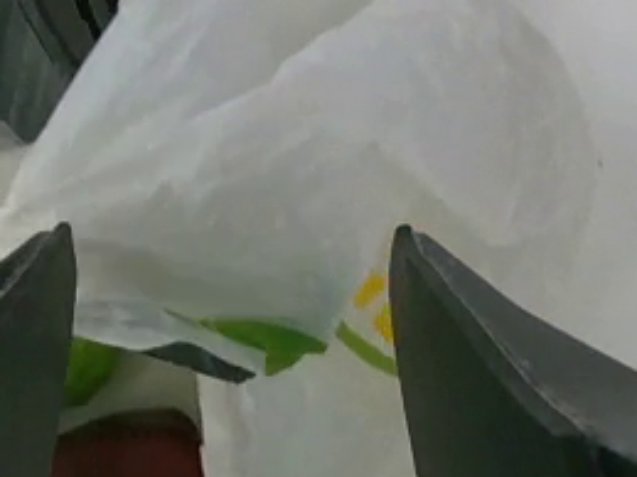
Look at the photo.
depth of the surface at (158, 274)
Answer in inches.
6.7 inches from the camera.
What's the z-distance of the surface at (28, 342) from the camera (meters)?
Approximately 0.124 meters.
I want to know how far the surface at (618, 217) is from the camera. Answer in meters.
Somewhere near 0.407 meters.
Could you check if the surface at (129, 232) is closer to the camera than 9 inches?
yes
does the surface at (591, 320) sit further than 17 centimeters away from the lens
yes
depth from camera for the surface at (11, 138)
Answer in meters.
The camera is 0.182 meters from the surface at (11, 138).
